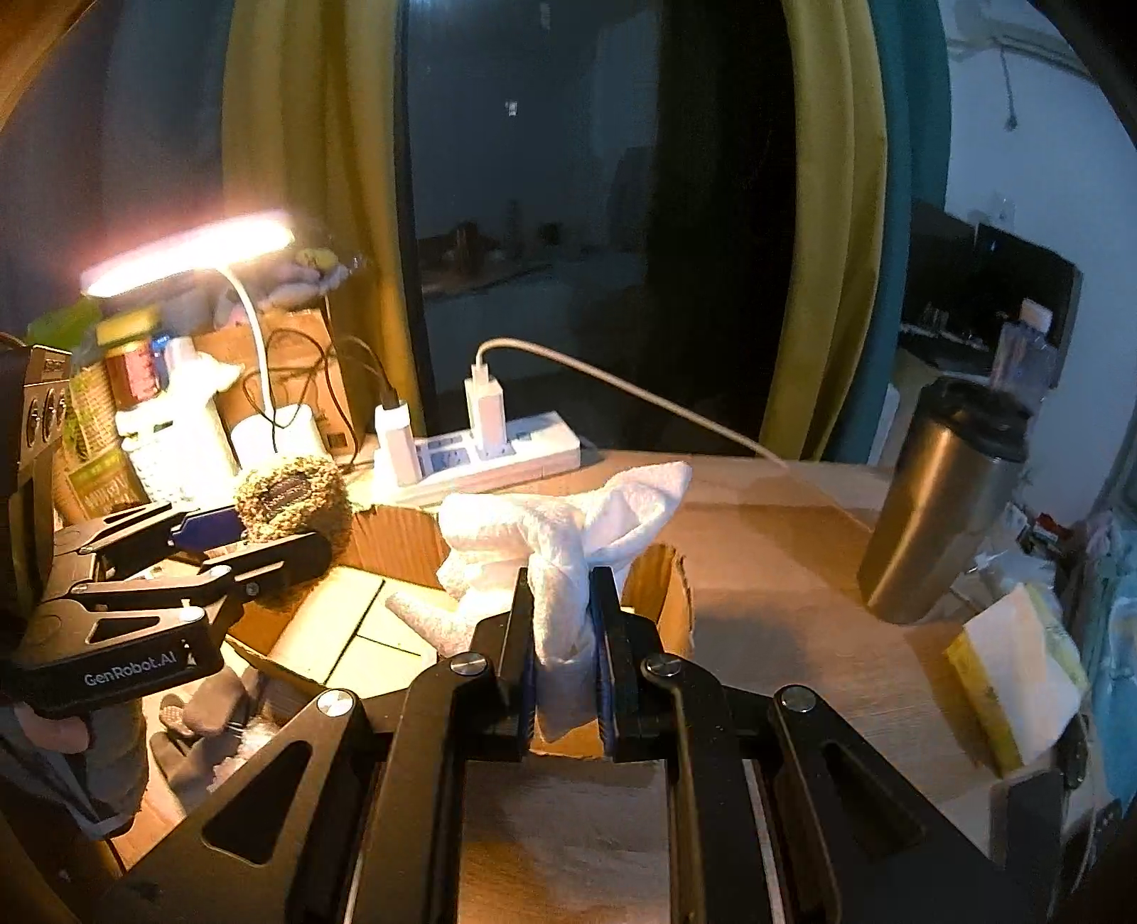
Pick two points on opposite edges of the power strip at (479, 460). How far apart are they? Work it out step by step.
Actual size ≈ 19.2 cm
Endpoints: (373, 482), (579, 440)
Apparent size = √((579 − 373)² + (482 − 440)²) = 210 px
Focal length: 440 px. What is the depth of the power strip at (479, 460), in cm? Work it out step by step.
Distance = focal length × actual size ÷ apparent size = 440 × 19.2 ÷ 210 = 40.2 cm
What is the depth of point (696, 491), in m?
0.382
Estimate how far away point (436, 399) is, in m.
0.699
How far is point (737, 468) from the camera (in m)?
0.410
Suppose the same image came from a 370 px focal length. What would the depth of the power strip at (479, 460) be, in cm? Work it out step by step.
Distance = focal length × actual size ÷ apparent size = 370 × 19.2 ÷ 210 = 33.8 cm
